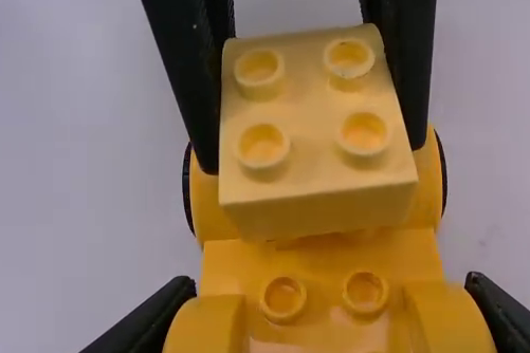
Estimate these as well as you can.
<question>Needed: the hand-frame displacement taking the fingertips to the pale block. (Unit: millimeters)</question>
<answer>3 millimetres to the left / 44 millimetres up / 2 millimetres back</answer>
